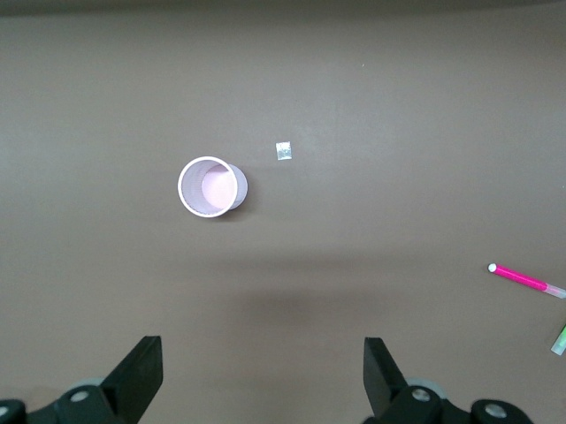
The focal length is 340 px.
[INFO] range the pink marker near (x=526, y=280) to the spot at pixel (x=529, y=356): 14 centimeters.
[INFO] the pink cup near (x=211, y=187) distance to camera: 60 centimeters.
[INFO] the pink marker near (x=526, y=280) distance to camera: 57 centimeters.
[INFO] 3D dist the spot at pixel (x=325, y=68) to the pink cup near (x=211, y=187): 28 centimeters.
